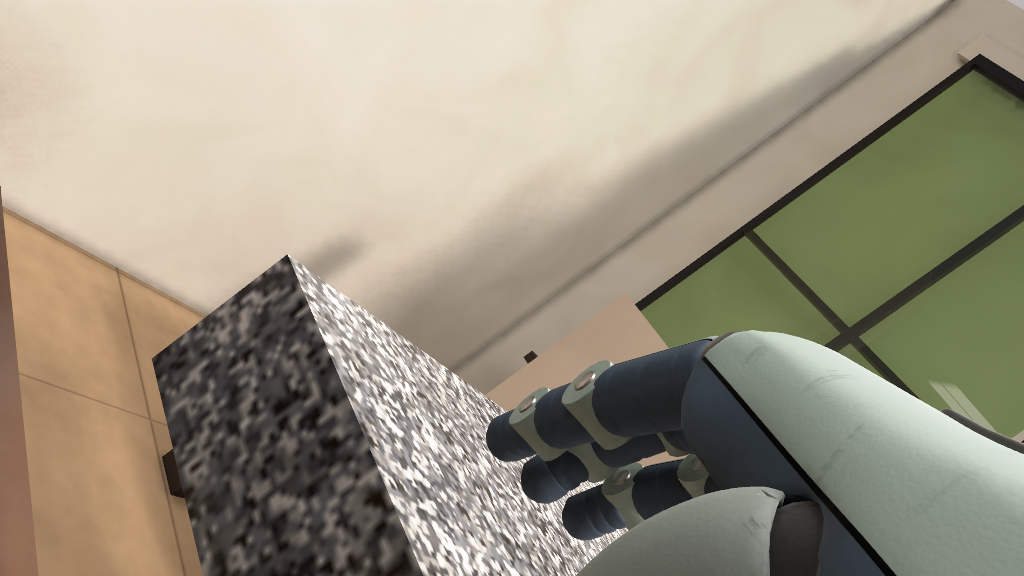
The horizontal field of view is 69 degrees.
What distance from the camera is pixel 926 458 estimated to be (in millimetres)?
71

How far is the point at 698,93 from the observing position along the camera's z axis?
2.598 metres

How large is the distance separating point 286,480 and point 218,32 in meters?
1.709

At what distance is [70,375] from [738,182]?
93.33 inches

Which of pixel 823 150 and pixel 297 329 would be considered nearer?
pixel 297 329

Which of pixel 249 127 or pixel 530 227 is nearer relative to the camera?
pixel 249 127

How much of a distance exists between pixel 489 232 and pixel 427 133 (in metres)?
0.534

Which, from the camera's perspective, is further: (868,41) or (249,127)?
(868,41)

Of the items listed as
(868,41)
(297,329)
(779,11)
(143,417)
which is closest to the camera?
(297,329)

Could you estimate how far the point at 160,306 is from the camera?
81.20 inches

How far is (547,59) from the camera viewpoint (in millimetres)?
2179

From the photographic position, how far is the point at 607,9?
2151mm

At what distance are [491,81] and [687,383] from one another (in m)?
2.117

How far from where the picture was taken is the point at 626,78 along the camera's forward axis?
238.4 centimetres

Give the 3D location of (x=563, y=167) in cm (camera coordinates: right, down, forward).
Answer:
(17.6, -41.1, 254.4)

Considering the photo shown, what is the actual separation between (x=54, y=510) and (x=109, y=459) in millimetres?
205

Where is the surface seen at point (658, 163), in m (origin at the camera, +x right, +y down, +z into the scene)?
(0.545, -0.463, 2.773)

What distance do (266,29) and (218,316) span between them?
166.6 cm

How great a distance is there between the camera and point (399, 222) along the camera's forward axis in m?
2.367

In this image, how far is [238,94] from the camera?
1.810 metres

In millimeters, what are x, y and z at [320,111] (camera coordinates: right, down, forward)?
(-501, -461, 1949)

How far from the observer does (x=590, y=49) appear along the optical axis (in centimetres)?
222.8

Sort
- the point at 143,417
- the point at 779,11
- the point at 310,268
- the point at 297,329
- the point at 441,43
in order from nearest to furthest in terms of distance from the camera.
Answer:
the point at 297,329 < the point at 143,417 < the point at 441,43 < the point at 310,268 < the point at 779,11
